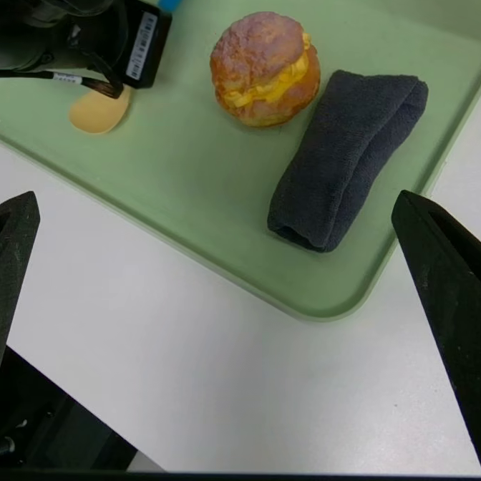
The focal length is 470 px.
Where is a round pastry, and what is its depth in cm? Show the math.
Location: (264, 63)
Endpoints: (253, 14), (276, 124)
Span in pixels = sqrt((276 - 253)**2 + (124 - 14)**2) = 112 px
Physical span ~ 7.6 cm
Depth = focal length * physical span / span in pixels = 470 * 7.6 / 112 = 31.9 cm
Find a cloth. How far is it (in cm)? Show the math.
Location: (368, 109)
Endpoints: (304, 135), (378, 172)
Span in pixels = sqrt((378 - 304)**2 + (172 - 135)**2) = 83 px
Physical span ~ 5.3 cm
Depth = focal length * physical span / span in pixels = 470 * 5.3 / 83 = 30.0 cm
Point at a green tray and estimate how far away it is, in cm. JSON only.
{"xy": [185, 168], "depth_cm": 36.5}
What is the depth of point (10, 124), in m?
0.426
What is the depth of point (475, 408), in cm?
8.1
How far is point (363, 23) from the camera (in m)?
0.345
